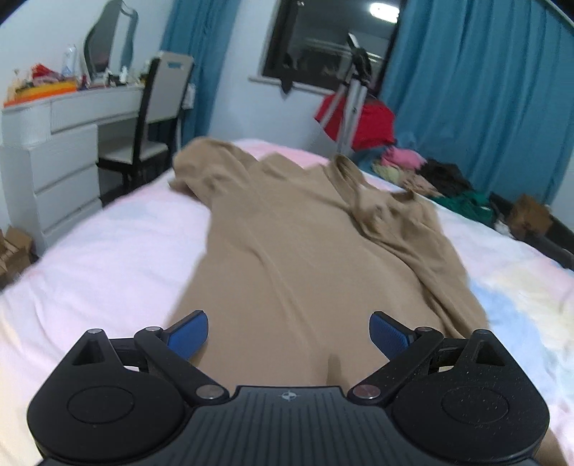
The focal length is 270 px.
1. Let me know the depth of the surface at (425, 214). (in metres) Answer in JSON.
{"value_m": 0.438}
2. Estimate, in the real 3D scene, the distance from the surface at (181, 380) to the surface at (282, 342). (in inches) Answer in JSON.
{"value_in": 5.8}
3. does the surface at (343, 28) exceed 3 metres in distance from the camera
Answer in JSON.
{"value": false}
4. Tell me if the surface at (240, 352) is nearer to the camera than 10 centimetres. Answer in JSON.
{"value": false}
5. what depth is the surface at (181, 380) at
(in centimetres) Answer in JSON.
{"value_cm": 6.3}
